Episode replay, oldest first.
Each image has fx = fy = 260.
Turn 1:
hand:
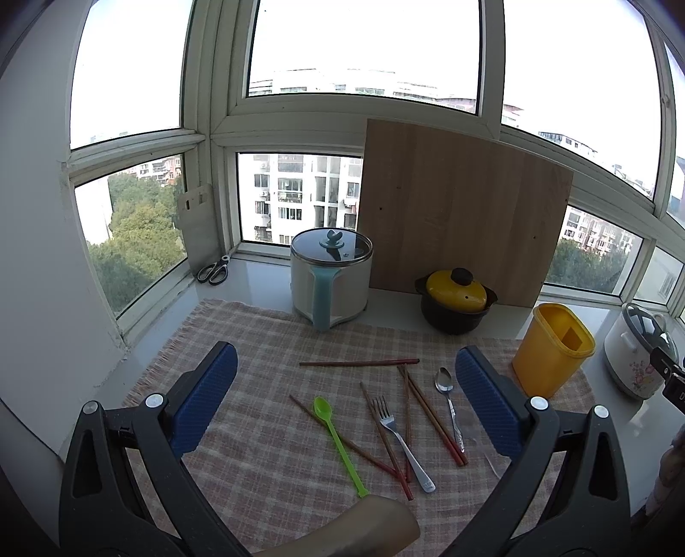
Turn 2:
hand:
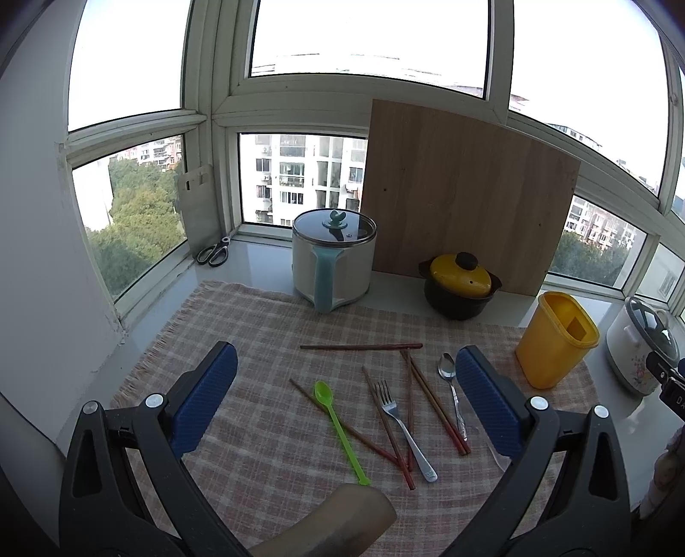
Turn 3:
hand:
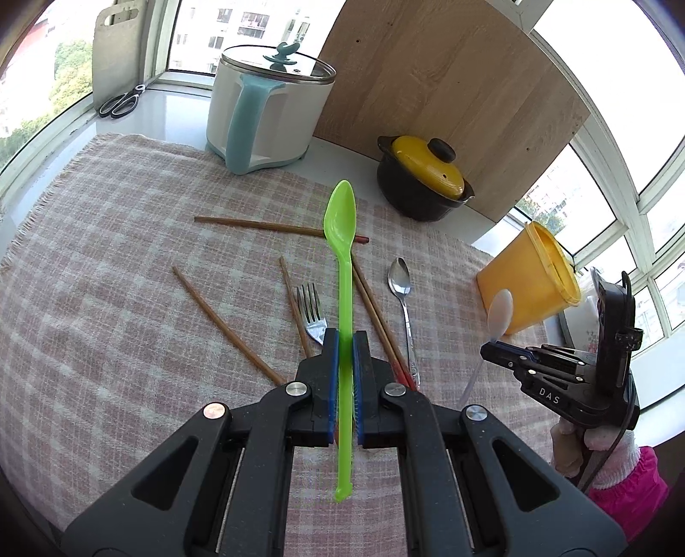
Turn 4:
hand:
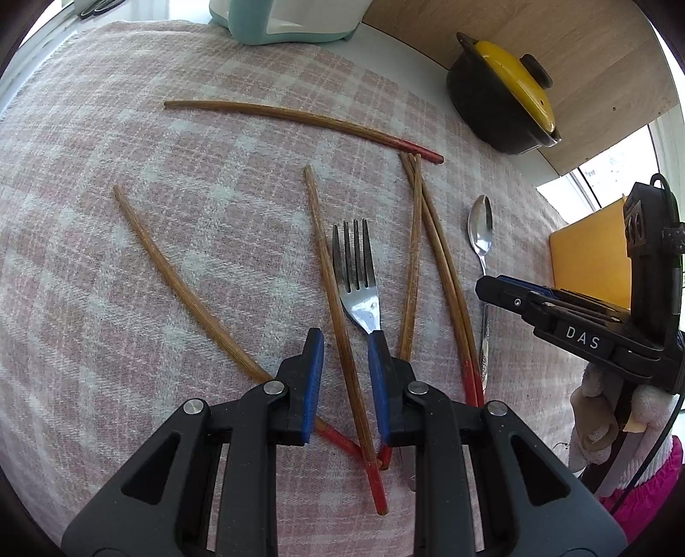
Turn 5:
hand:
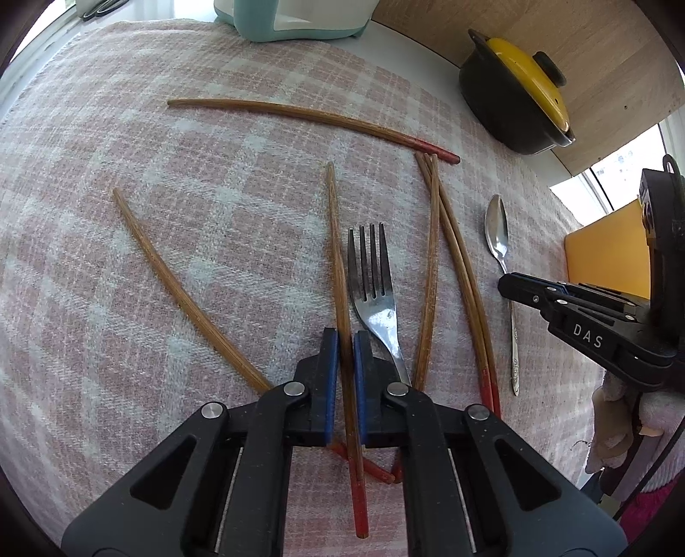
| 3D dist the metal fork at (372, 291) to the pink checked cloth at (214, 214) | 0.09 m. |
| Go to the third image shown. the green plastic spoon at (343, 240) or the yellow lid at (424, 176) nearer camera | The green plastic spoon. |
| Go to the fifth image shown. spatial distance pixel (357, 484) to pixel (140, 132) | 0.24 m. |
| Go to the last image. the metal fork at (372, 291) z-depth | 0.14 m. |
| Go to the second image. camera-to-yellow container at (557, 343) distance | 0.32 m. |
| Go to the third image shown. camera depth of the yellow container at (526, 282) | 0.31 m. |
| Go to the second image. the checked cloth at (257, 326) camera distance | 0.47 m. |
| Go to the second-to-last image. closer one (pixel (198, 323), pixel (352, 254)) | Pixel (198, 323). |
